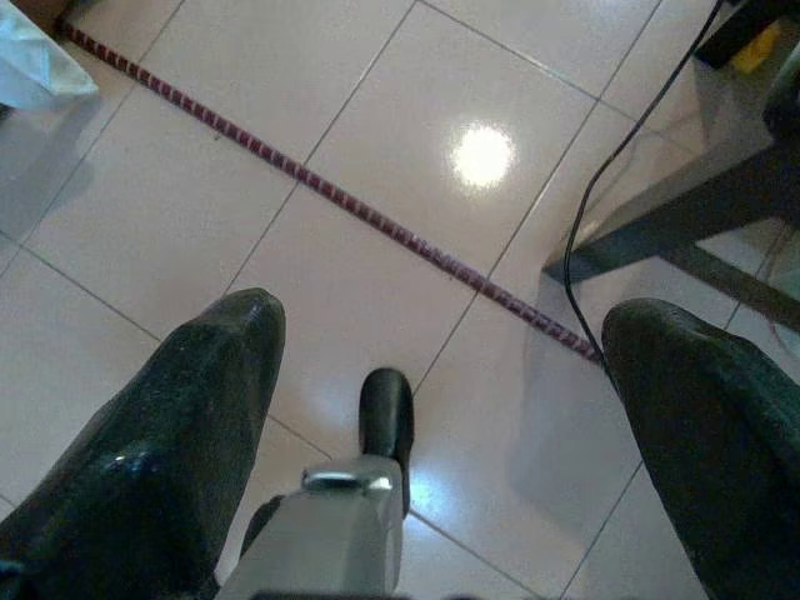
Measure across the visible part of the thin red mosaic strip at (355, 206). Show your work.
Physical size ≈ 90.2 cm
Endpoints: (59, 24), (595, 355)
Size in the image = √((595 − 59)² + (355 − 24)²) = 630 px
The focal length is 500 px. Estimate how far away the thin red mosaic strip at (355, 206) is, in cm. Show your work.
Distance = focal length × physical size ÷ size in the image = 500 × 90.2 ÷ 630 = 71.6 cm
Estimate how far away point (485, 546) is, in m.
0.64
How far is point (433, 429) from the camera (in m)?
0.66
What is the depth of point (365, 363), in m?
0.67
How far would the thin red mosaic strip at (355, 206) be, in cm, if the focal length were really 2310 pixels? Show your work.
Distance = focal length × physical size ÷ size in the image = 2310 × 90.2 ÷ 630 = 330.7 cm
